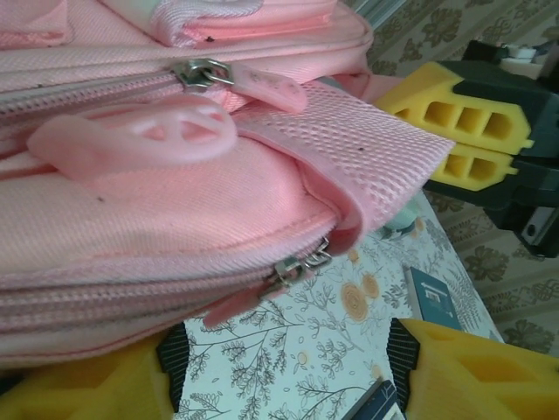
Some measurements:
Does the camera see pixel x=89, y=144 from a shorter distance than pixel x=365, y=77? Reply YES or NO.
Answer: YES
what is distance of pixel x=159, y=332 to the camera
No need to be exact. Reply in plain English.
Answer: Maybe 8 centimeters.
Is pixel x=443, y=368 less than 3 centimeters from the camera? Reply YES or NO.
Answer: NO
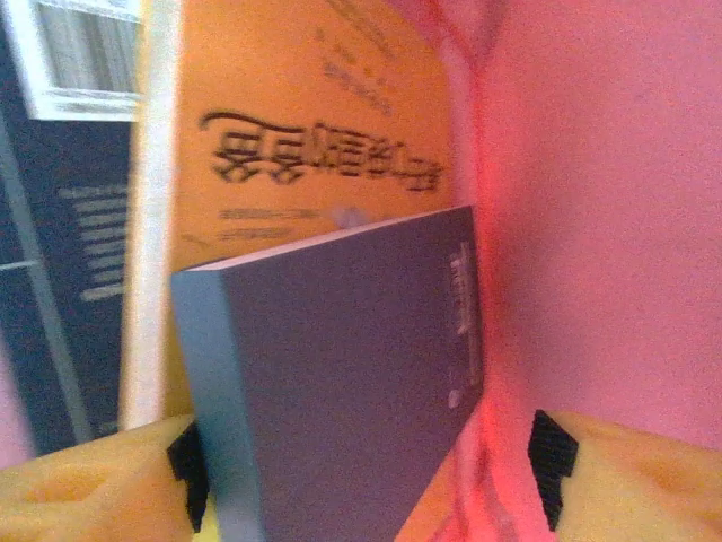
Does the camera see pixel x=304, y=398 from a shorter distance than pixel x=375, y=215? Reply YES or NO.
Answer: YES
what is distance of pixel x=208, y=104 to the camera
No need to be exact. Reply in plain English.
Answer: Maybe 10 centimeters.
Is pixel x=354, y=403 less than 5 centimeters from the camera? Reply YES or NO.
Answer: NO
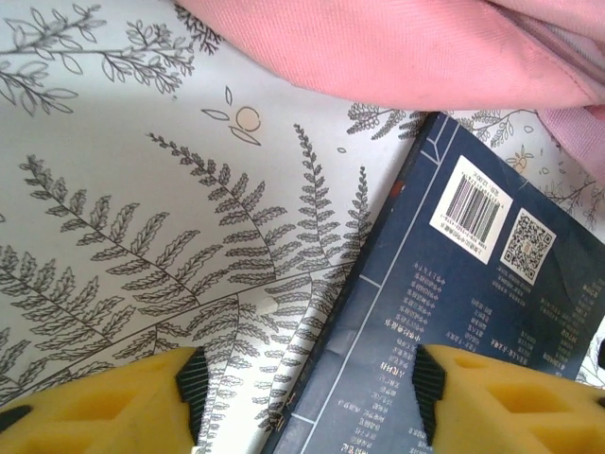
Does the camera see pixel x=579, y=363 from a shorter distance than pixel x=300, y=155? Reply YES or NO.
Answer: NO
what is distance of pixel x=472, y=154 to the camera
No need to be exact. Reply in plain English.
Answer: Maybe 14 centimeters.
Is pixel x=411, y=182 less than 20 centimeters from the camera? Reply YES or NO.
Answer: YES
